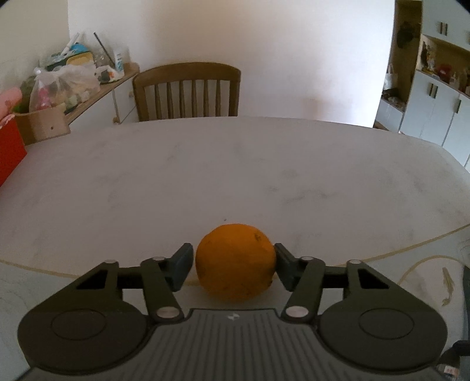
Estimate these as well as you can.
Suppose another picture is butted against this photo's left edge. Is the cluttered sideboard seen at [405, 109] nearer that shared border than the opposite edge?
no
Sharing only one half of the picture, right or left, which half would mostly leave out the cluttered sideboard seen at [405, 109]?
left
